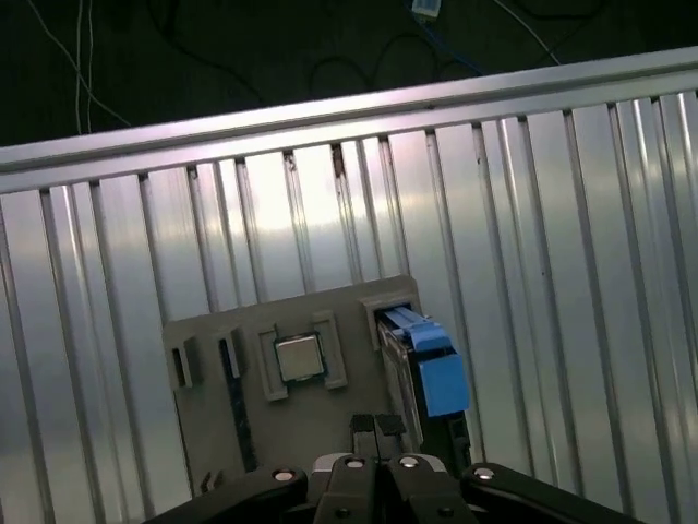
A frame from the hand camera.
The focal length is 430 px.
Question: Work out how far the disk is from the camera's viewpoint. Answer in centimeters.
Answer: around 20.0 centimetres

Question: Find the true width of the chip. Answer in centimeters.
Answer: around 3.4 centimetres

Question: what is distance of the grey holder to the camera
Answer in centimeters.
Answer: around 35.0 centimetres

